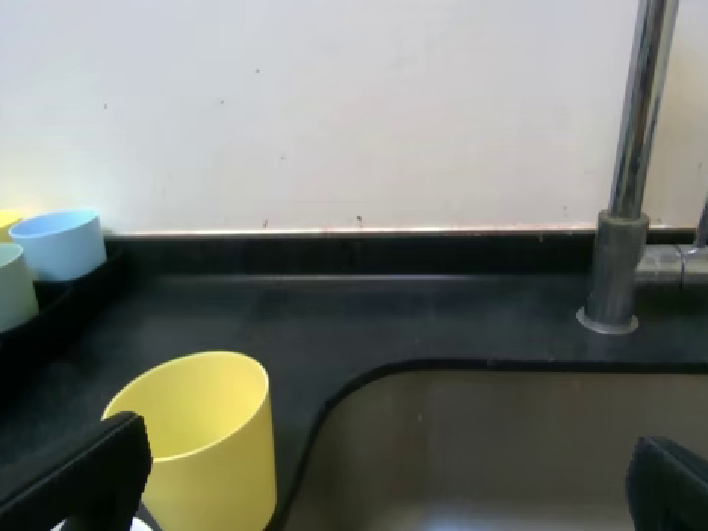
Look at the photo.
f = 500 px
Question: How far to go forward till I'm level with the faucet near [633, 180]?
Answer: Estimated 28.2 cm.

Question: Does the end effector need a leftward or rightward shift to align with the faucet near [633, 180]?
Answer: I'd say right.

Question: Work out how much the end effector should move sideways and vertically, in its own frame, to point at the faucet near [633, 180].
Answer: You'd move 17.2 cm right and 3.2 cm down.

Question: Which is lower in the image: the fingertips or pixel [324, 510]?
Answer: In the image, pixel [324, 510] appears lower than the fingertips.

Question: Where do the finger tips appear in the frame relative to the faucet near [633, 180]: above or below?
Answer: The finger tips appear below the faucet near [633, 180] in the frame.

